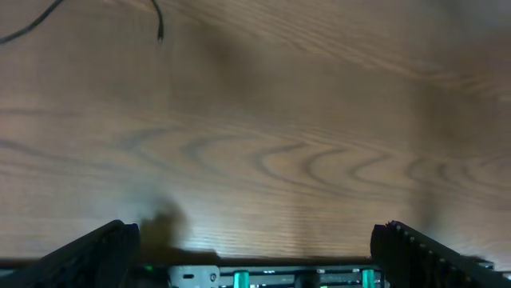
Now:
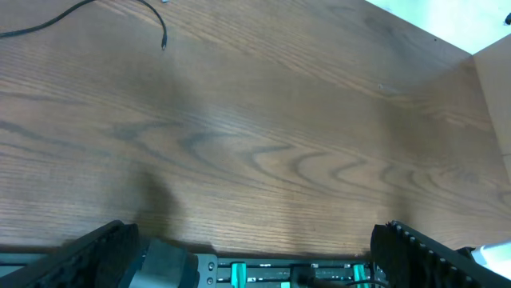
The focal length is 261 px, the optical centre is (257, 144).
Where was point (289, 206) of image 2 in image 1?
[298, 210]
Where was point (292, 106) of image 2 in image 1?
[307, 97]
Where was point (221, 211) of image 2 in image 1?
[225, 219]
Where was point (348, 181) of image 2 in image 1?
[367, 179]
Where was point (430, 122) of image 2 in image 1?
[477, 102]
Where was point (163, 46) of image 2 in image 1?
[159, 38]
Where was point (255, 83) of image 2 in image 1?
[265, 73]
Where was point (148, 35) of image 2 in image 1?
[142, 26]
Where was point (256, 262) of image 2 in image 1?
[260, 269]
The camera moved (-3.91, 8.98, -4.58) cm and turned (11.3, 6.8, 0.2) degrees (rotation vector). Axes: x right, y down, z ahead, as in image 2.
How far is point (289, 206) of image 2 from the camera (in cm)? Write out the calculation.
Match in image 1: (298, 210)
Lens distortion: small
Without the rotation = (298, 210) rotated by (-11.3, -6.8, -0.2) degrees = (269, 267)
Disparity in y = 267 - 206 = 61 px
Pixels from centre = 267 - 144 = 123 px
Depth = (focal length * move down - pixels from centre * move ahead) / disparity = (261 * 8.98 - 123 * (-4.58)) / 61 = (2343.78 - (-563.34)) / 61 = 2907.12 / 61 = 47.7 cm
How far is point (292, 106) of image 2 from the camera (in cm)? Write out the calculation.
Match in image 1: (307, 97)
Lens distortion: small
Without the rotation = (307, 97) rotated by (-11.3, -6.8, -0.2) degrees = (275, 149)
Disparity in y = 149 - 106 = 43 px
Pixels from centre = 149 - 144 = 5 px
Depth = (focal length * move down - pixels from centre * move ahead) / disparity = (261 * 8.98 - 5 * (-4.58)) / 43 = (2343.78 - (-22.9)) / 43 = 2366.68 / 43 = 55.0 cm
